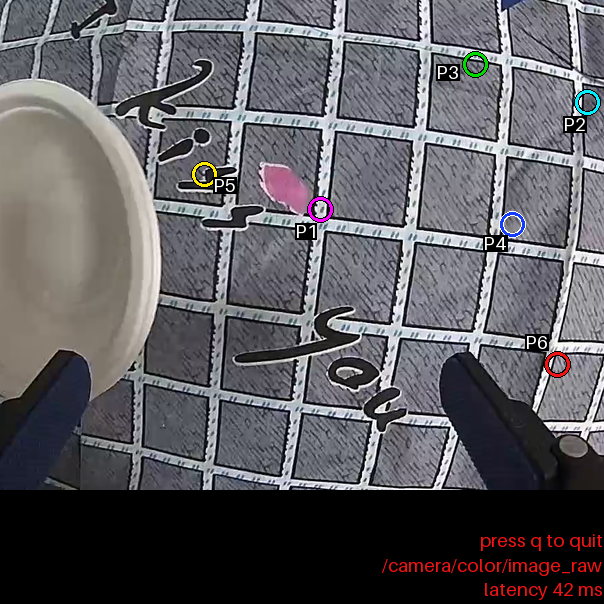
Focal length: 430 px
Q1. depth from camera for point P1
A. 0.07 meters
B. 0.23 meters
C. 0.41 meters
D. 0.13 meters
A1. B

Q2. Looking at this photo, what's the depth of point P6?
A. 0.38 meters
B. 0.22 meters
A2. B

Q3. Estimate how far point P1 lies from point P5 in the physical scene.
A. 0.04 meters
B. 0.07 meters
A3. B

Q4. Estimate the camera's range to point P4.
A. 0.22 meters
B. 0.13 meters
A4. A

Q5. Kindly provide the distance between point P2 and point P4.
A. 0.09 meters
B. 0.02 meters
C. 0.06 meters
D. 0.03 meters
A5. A

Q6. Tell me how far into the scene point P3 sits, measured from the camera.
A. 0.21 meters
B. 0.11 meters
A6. A

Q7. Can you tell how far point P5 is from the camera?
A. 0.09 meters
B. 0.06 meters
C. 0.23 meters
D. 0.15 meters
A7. C

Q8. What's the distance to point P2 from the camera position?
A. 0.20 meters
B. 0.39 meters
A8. A

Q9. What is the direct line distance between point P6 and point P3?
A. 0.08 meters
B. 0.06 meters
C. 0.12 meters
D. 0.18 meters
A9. D

